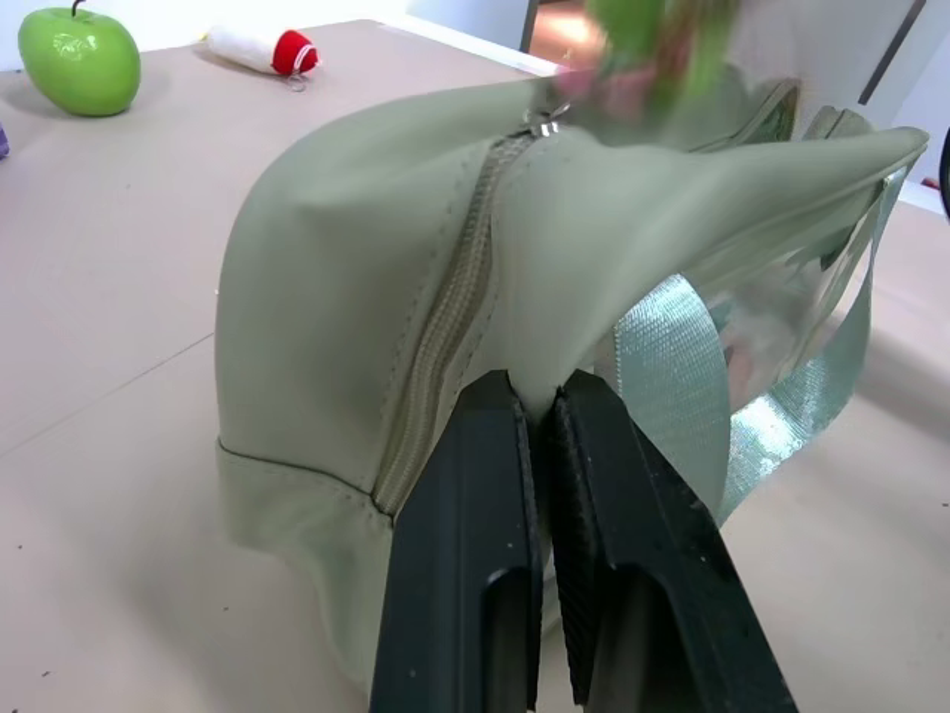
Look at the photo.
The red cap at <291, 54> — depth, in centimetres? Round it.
54
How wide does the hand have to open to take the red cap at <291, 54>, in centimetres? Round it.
4
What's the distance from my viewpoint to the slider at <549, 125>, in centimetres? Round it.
12
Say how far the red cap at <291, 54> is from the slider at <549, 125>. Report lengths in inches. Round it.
20
